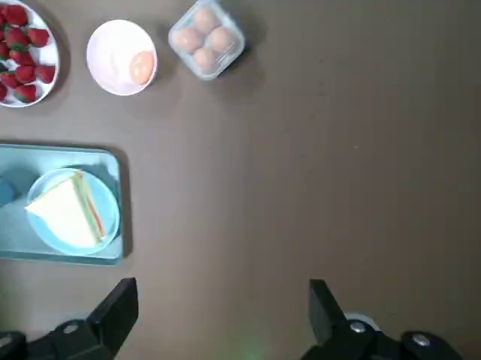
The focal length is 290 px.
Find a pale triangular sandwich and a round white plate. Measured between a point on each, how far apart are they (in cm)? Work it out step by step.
Pale triangular sandwich: pixel (68, 209), depth ≈ 54.6 cm
Round white plate: pixel (117, 40), depth ≈ 49.7 cm
Offset across the image ≈ 31.7 cm
Depth offset = 54.6 - 49.7 = 4.9 cm
Total distance = sqrt(offset across the image^2 + depth offset^2) = sqrt(31.7^2 + 4.9^2) = 32.1 cm
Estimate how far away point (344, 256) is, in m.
0.601
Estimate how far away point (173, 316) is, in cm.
65.5
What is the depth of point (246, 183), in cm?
57.1
